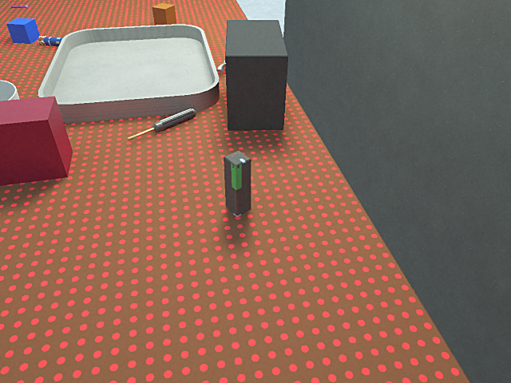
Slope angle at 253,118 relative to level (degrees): 90
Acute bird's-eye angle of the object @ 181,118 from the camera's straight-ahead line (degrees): 46
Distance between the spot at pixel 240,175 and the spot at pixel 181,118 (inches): 7
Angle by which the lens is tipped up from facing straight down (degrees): 51
